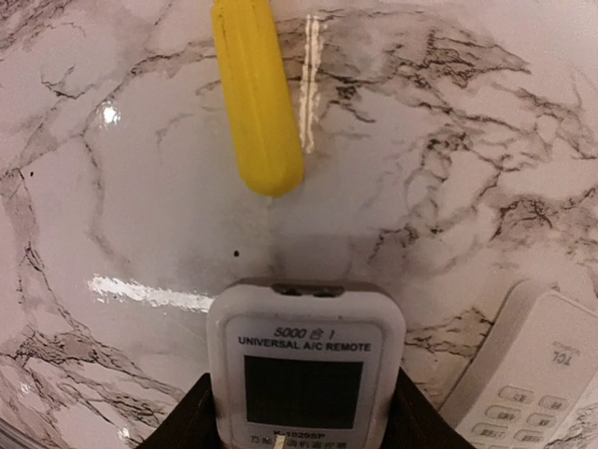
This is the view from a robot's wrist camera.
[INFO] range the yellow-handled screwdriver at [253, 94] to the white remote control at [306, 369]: 7 centimetres
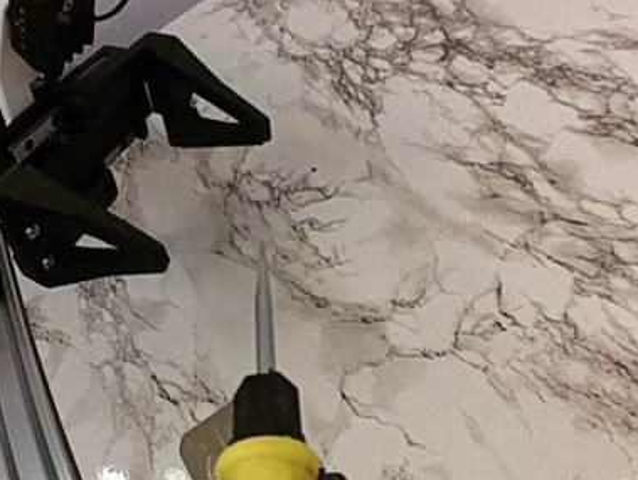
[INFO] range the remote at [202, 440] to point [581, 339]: 20 centimetres
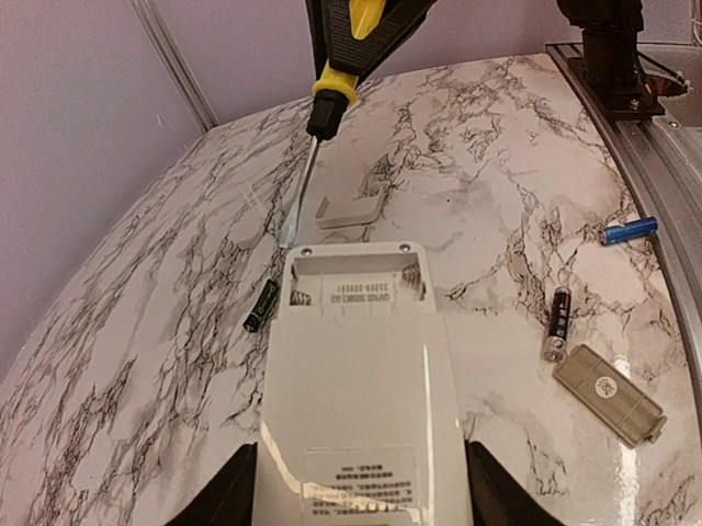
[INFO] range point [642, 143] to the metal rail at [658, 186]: 7 centimetres
